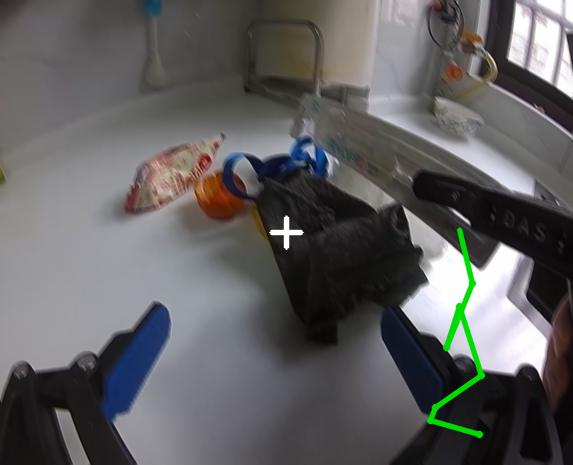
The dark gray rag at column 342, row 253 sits 13.7 cm from the camera.
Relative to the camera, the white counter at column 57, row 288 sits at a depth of 15.9 cm.
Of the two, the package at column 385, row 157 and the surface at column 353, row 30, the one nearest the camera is the package at column 385, row 157.
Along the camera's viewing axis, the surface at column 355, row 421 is 12.1 cm out.
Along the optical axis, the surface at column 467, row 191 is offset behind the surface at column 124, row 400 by 4.3 cm.
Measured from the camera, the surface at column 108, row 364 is 6.2 cm away.
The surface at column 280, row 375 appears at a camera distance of 14.1 cm.
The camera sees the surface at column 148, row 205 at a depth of 22.7 cm.
